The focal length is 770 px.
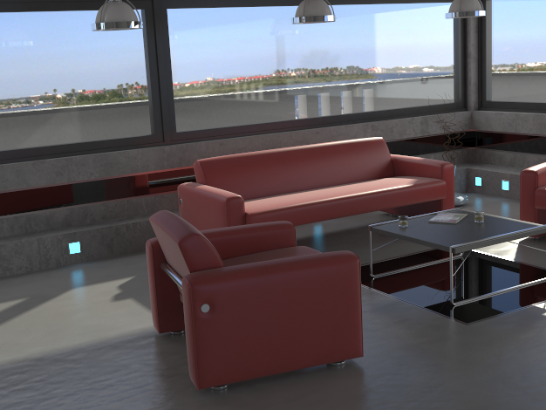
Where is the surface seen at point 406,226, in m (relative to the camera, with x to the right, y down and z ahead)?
(1.06, 0.17, 6.16)

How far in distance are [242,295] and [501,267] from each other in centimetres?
299

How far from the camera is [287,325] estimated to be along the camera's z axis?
436 cm

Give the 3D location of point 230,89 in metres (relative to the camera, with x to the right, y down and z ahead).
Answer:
(-0.46, -1.25, 8.36)

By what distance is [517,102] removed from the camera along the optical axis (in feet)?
31.2

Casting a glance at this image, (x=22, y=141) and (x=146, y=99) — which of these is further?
(x=146, y=99)

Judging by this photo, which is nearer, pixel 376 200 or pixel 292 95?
pixel 376 200

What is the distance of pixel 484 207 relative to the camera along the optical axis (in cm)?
877

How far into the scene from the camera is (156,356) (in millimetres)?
4873

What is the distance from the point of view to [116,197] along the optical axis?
304 inches

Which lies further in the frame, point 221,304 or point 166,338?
point 166,338

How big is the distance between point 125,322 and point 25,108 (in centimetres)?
278

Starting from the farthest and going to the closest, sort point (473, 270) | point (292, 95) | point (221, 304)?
point (292, 95), point (473, 270), point (221, 304)

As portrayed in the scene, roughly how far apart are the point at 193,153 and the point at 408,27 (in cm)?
330

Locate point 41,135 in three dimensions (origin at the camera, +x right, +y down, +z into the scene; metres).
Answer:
(-2.22, -0.67, 7.39)

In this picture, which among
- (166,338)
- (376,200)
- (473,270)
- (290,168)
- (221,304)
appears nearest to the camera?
(221,304)

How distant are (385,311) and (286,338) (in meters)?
1.32

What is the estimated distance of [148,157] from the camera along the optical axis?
308 inches

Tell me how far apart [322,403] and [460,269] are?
2.68 meters

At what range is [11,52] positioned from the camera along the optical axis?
7.15 m

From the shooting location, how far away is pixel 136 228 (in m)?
7.52

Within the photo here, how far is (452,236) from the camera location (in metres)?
5.77

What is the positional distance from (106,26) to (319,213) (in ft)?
8.13
